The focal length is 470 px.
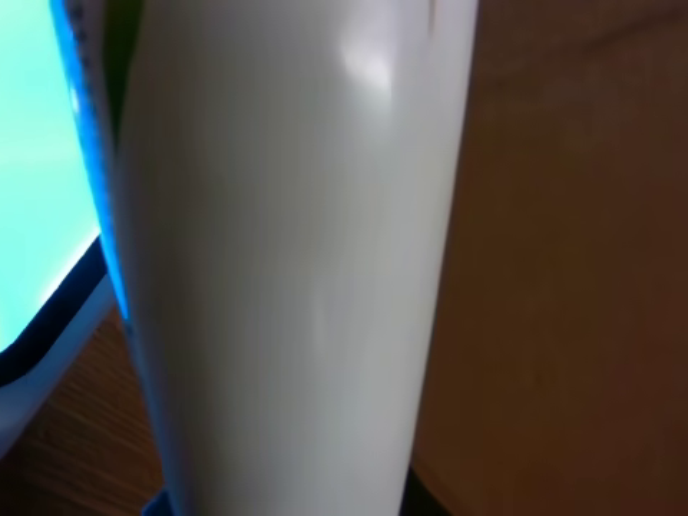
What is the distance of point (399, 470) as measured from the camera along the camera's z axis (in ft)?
0.21

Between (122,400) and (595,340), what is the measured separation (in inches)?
8.90

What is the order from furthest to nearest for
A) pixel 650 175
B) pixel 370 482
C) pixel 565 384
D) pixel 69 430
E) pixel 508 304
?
pixel 565 384
pixel 508 304
pixel 650 175
pixel 69 430
pixel 370 482

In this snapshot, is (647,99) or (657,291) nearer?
(647,99)

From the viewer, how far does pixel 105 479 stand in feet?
0.53

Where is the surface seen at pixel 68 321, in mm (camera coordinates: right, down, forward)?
(-60, 14, 95)

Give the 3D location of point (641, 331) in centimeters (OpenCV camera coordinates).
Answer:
(14.0, 3.5, 23.5)

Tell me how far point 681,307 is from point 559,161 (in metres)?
0.09

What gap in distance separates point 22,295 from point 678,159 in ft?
0.67

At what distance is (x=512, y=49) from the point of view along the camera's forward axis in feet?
0.53

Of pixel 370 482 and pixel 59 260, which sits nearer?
pixel 370 482

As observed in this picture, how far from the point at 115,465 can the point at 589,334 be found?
0.23 metres

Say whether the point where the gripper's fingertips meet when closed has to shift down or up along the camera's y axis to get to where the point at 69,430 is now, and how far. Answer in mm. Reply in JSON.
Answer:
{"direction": "down", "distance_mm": 27}

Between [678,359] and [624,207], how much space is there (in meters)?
0.10

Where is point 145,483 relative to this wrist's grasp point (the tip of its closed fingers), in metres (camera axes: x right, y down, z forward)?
(-0.068, 0.055, 0.082)

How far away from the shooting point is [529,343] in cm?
26.4

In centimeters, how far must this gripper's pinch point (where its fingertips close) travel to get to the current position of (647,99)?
15.3

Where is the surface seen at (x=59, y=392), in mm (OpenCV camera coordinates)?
(-101, 48, 154)

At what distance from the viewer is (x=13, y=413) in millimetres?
87

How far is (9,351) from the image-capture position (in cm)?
8.6

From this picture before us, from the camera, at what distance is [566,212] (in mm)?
199

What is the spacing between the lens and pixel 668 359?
24.2 centimetres

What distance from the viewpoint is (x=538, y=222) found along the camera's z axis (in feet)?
0.68

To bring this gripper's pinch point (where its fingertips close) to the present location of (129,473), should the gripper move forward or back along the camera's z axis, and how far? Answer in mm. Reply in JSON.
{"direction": "forward", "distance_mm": 77}

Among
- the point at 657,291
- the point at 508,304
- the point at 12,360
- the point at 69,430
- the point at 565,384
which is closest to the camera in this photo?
the point at 12,360

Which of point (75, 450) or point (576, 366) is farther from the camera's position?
point (576, 366)

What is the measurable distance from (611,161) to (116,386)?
0.670 feet
